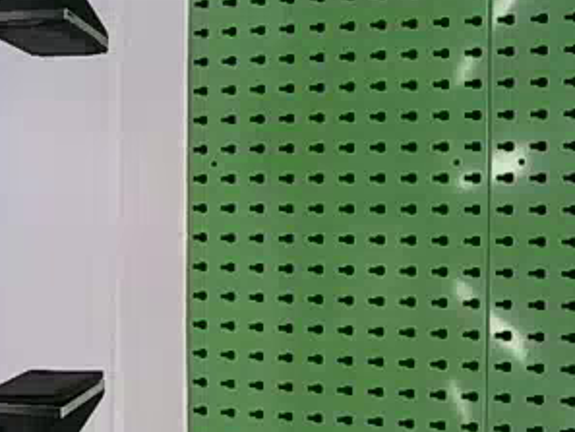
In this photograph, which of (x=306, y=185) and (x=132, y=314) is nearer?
(x=132, y=314)

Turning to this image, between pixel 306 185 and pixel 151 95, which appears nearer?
pixel 151 95

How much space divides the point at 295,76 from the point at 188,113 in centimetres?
19.2

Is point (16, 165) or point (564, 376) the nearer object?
point (16, 165)

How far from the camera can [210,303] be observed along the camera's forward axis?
2.373ft

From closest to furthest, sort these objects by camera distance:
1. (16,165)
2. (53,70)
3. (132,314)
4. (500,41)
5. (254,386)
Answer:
(16,165)
(53,70)
(132,314)
(500,41)
(254,386)

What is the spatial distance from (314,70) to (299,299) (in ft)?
1.243

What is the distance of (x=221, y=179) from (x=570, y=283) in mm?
582

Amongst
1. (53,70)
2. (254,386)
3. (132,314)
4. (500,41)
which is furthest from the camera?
(254,386)

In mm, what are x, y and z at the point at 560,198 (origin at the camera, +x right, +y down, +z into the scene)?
(424, -27, 621)

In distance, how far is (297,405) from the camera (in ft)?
2.289

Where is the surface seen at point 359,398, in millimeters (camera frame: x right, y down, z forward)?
(118, 299, 680)

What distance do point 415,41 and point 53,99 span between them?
522mm

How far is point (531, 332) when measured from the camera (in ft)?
2.069

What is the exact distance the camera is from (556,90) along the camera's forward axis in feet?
2.032

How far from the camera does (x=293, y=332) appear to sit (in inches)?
27.49

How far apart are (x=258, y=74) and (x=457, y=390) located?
60.9 centimetres

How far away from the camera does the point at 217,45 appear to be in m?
0.715

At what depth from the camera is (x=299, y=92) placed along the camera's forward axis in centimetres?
69.1

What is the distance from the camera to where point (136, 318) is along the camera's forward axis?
58.2cm

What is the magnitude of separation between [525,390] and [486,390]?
0.059 metres

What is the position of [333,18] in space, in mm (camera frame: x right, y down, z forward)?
(77, -325, 679)

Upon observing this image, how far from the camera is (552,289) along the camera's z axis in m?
0.624
